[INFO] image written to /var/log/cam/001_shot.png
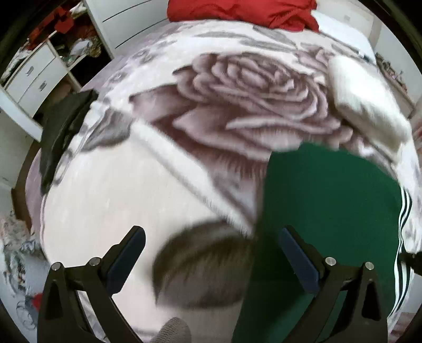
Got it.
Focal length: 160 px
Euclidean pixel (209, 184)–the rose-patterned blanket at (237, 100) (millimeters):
183
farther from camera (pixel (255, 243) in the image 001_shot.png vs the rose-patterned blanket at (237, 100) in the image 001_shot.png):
rose-patterned blanket at (237, 100) in the image 001_shot.png
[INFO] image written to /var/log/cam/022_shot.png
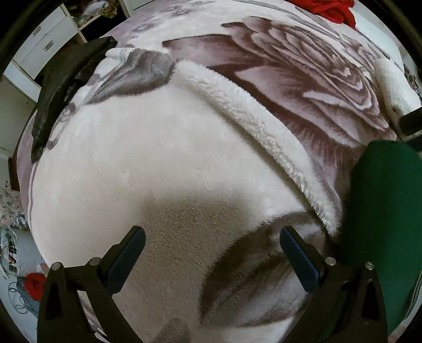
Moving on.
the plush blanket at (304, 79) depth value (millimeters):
174
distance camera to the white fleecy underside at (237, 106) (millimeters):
133
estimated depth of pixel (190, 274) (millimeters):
127
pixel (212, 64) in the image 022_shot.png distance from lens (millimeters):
177
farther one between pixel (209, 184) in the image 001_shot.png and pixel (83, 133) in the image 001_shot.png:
pixel (83, 133) in the image 001_shot.png
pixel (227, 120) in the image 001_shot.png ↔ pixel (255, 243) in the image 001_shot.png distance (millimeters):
198
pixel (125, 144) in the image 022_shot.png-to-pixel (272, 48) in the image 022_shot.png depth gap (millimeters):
35
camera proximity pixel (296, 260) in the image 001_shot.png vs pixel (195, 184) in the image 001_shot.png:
pixel (296, 260) in the image 001_shot.png
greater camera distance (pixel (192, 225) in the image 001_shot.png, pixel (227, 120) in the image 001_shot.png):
pixel (227, 120) in the image 001_shot.png
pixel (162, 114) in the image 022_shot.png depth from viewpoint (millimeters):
160
